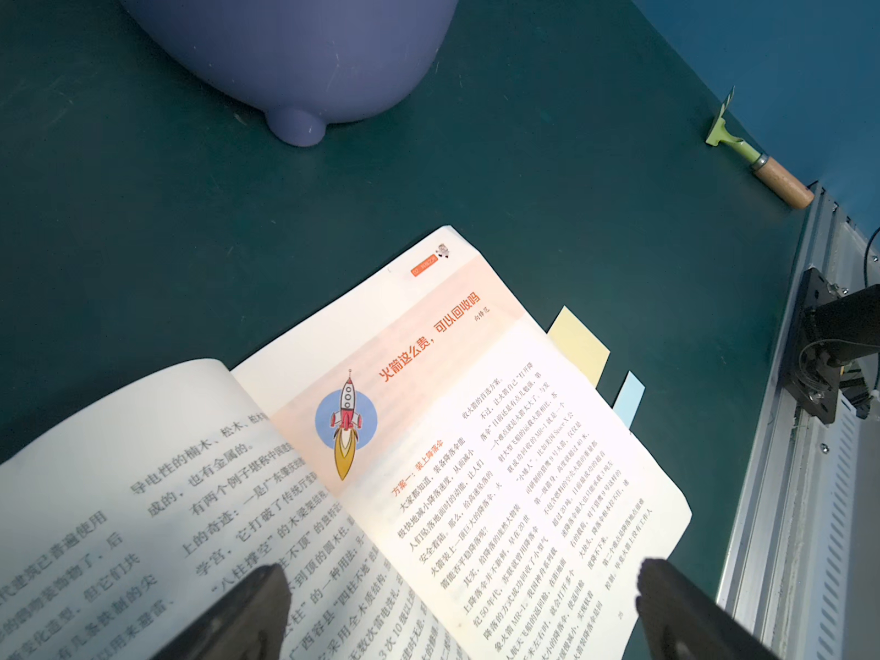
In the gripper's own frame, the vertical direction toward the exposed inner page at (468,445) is down.
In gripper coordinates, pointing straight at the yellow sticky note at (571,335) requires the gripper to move down.
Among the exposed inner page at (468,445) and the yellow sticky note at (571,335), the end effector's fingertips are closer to the exposed inner page.
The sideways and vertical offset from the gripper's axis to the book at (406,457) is 3.1 cm left and 4.9 cm down.
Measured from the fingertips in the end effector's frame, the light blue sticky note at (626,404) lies 11.7 cm right, 7.2 cm down and 15.7 cm forward.
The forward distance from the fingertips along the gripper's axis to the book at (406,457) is 8.4 cm.
